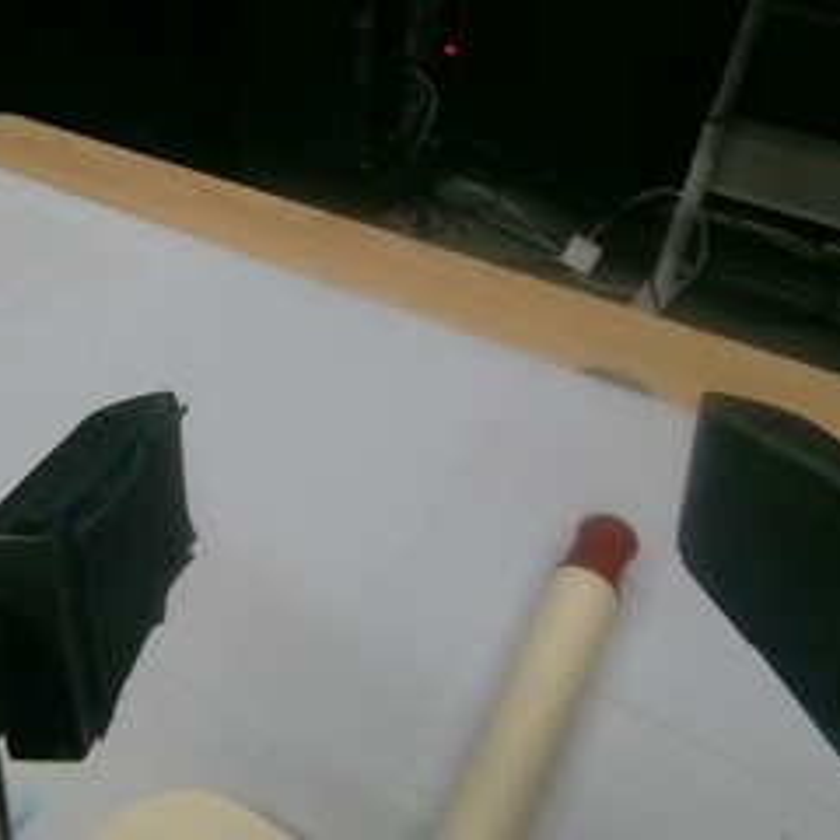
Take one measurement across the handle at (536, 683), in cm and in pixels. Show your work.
Physical span ≈ 2.2 cm
Edge pixels: (509, 671), (580, 702)
Span in pixels = √((580 - 509)² + (702 - 671)²) = 77 px
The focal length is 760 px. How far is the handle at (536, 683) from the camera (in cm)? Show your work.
Distance from the camera = focal length · physical span / span in pixels = 760 · 2.2 / 77 = 21.7 cm
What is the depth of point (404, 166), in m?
1.814
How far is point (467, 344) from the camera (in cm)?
36.9
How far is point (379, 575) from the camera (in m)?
0.268
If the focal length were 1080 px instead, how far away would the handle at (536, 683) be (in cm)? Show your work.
Distance from the camera = focal length · physical span / span in pixels = 1080 · 2.2 / 77 = 30.9 cm
